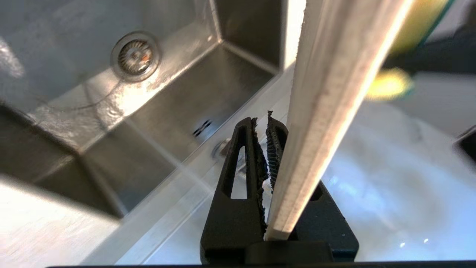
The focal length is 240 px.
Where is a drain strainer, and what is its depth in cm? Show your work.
Position in the image: (134, 55)
Edge pixels: (135, 31), (135, 81)
Apparent span = 81 - 31 = 50 px
Actual span ≈ 11.2 cm
Distance from the camera = focal length × actual span / apparent span = 240 × 11.2 / 50 = 53.8 cm
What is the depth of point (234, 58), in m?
0.66
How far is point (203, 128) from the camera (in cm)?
56.5
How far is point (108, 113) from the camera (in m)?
0.55
